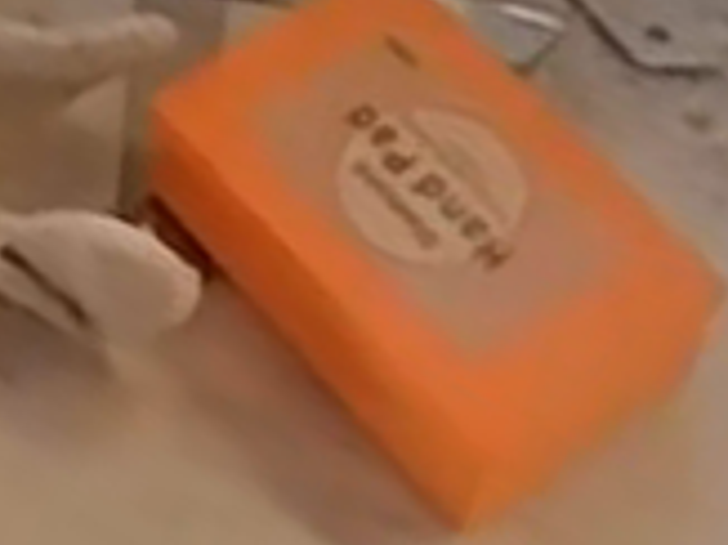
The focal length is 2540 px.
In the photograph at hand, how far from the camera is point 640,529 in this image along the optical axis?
1.503 ft

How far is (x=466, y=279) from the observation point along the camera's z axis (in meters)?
0.451

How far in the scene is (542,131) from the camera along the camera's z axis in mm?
471

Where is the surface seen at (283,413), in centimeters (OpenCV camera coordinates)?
(-1.5, 2.5, 46.0)

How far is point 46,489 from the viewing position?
448mm

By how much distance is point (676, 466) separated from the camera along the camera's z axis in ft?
1.530

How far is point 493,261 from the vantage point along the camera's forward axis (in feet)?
1.489

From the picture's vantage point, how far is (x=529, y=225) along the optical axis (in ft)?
1.497

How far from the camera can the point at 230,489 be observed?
454mm

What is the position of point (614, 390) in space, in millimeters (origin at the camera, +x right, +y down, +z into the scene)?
(44, 21, 455)

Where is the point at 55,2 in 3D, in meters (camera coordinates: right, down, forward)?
(-0.061, -0.054, 0.500)

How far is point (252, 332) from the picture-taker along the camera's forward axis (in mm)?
466
